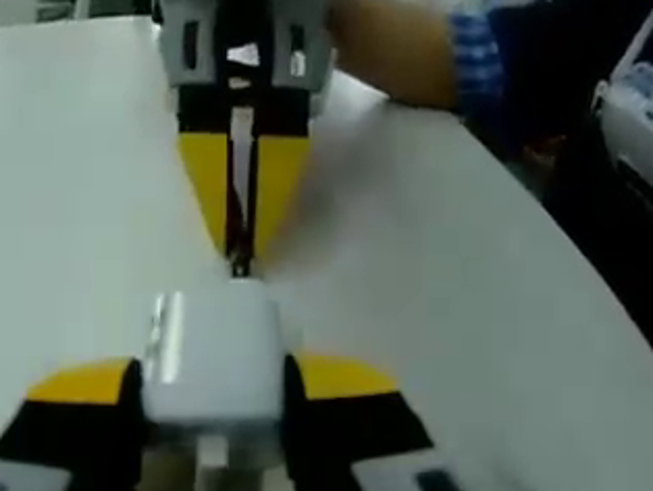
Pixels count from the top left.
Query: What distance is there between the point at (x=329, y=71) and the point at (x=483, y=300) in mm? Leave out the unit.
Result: 120
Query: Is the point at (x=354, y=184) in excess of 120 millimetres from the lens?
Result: Yes
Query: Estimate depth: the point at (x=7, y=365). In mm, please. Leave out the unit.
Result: 119
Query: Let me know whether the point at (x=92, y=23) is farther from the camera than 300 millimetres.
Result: Yes
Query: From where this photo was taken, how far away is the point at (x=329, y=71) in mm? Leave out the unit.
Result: 184
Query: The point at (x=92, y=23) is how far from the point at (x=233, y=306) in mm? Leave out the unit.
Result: 752
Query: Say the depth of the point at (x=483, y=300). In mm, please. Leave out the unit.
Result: 182
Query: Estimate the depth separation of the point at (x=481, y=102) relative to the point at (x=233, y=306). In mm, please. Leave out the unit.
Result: 230
